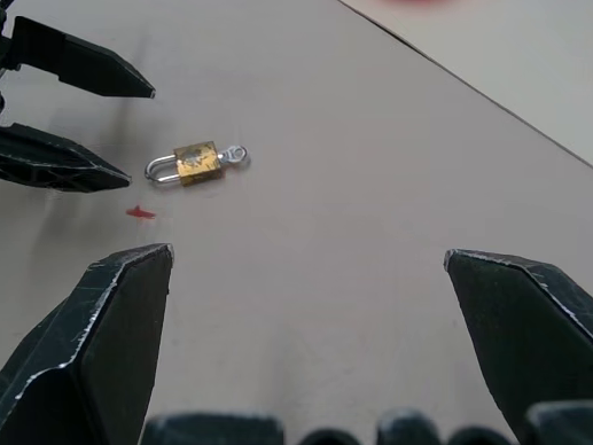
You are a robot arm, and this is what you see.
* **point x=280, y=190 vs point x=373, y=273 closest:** Point x=373, y=273
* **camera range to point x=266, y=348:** 7.9 inches
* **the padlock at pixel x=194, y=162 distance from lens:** 10.2 inches
